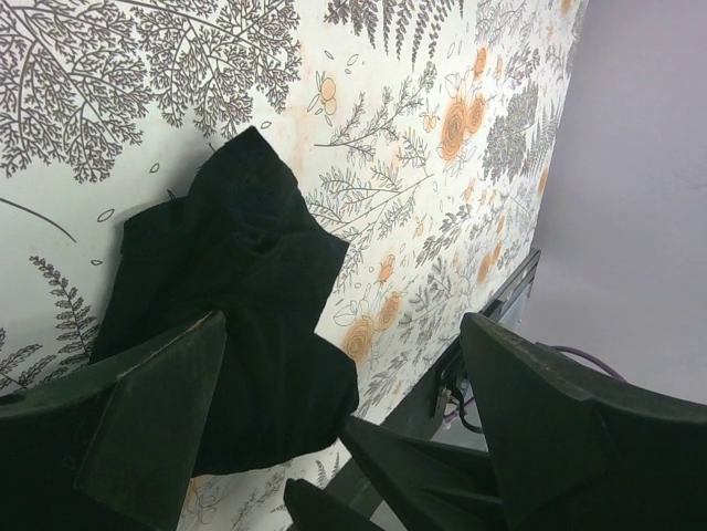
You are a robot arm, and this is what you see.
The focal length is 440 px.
Is the gripper currently to the right of the black fabric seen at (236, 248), so that it must move left?
Options: Yes | No
Yes
